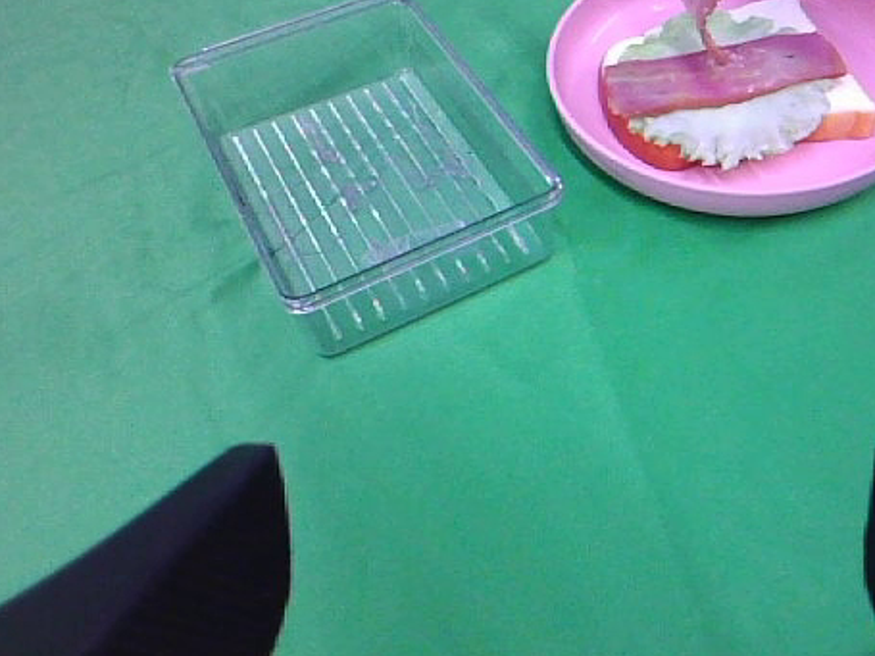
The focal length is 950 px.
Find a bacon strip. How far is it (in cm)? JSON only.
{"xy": [754, 68], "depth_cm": 50.4}
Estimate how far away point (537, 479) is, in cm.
38.9
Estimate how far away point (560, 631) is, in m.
0.350
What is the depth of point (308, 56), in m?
0.530
